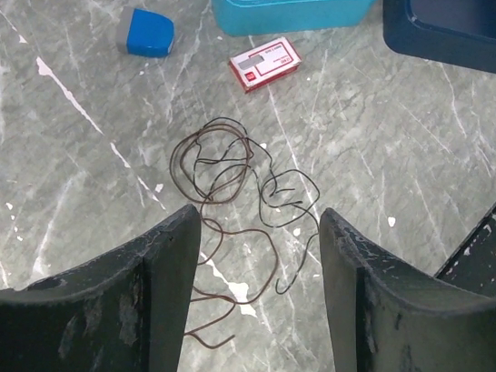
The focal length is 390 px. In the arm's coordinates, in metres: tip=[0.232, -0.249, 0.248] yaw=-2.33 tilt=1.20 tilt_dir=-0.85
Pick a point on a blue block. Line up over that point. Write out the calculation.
Blue block: at (146, 28)
Going straight down, the gripper lands at: (212, 258)
Offset right in the image ≈ -0.081 m
Offset up in the image ≈ 0.221 m
Image right, in the arm's axes = (cos(yaw), sin(yaw)) = (cos(-2.33), sin(-2.33)) = (-0.688, -0.725)
Image up, in the arm's axes = (-sin(yaw), cos(yaw)) = (0.725, -0.688)
Move = offset right * image right + offset up * image up = -0.081 * (-0.688, -0.725) + 0.221 * (0.725, -0.688) = (0.216, -0.093) m
New position = tip + move = (0.232, -0.249) + (0.216, -0.093) = (0.448, -0.342) m
Length of the move = sqrt(0.216^2 + (-0.093)^2) = 0.235 m
Lined up already (within 0.02 m)? 0.235 >= 0.02, so no
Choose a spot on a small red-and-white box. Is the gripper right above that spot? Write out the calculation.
Small red-and-white box: at (261, 65)
Going straight down, the gripper lands at: (212, 258)
Offset right in the image ≈ 0.038 m
Offset up in the image ≈ 0.200 m
Image right, in the arm's axes = (cos(yaw), sin(yaw)) = (cos(-2.33), sin(-2.33)) = (-0.688, -0.725)
Image up, in the arm's axes = (-sin(yaw), cos(yaw)) = (0.725, -0.688)
Move = offset right * image right + offset up * image up = 0.038 * (-0.688, -0.725) + 0.200 * (0.725, -0.688) = (0.119, -0.165) m
New position = tip + move = (0.232, -0.249) + (0.119, -0.165) = (0.351, -0.414) m
Length of the move = sqrt(0.119^2 + (-0.165)^2) = 0.203 m
Lined up (within 0.02 m)? 0.203 >= 0.02, so no
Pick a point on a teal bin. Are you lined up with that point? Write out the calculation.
Teal bin: at (309, 3)
Going straight down, the gripper lands at: (212, 258)
Offset right in the image ≈ 0.082 m
Offset up in the image ≈ 0.260 m
Image right, in the arm's axes = (cos(yaw), sin(yaw)) = (cos(-2.33), sin(-2.33)) = (-0.688, -0.725)
Image up, in the arm's axes = (-sin(yaw), cos(yaw)) = (0.725, -0.688)
Move = offset right * image right + offset up * image up = 0.082 * (-0.688, -0.725) + 0.260 * (0.725, -0.688) = (0.132, -0.238) m
New position = tip + move = (0.232, -0.249) + (0.132, -0.238) = (0.364, -0.487) m
Length of the move = sqrt(0.132^2 + (-0.238)^2) = 0.272 m
Lined up (within 0.02 m)? 0.272 >= 0.02, so no
